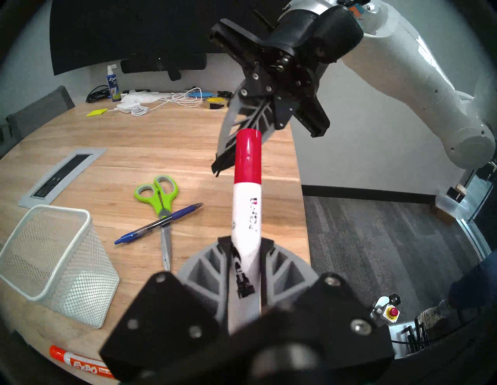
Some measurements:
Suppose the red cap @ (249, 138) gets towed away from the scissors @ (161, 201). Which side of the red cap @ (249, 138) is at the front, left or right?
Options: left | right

right

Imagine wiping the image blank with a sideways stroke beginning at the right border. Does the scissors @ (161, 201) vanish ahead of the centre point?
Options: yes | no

no

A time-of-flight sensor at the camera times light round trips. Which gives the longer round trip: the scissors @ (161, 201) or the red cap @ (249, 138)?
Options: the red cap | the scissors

the scissors

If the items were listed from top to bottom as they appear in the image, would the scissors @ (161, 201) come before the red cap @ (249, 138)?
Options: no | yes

no

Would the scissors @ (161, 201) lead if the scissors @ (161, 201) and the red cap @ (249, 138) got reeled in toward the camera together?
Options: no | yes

no

